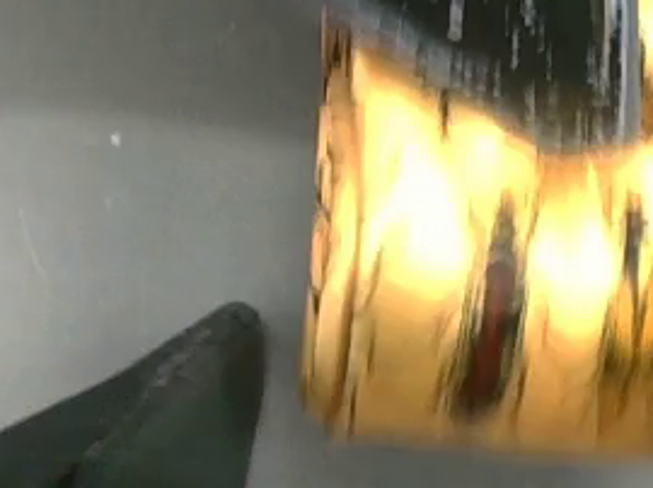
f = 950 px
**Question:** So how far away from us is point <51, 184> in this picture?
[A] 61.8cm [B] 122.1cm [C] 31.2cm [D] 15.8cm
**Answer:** D

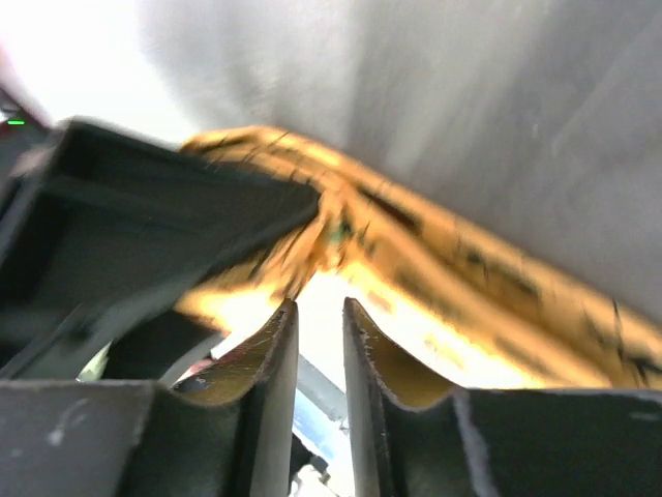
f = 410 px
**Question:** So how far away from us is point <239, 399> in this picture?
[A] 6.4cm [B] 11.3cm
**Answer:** A

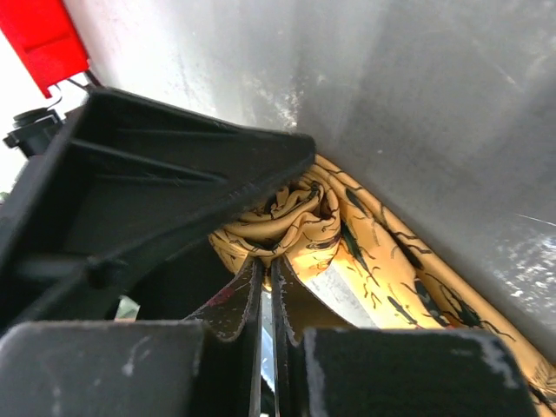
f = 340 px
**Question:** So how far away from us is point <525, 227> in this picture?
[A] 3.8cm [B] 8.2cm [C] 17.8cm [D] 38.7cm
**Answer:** B

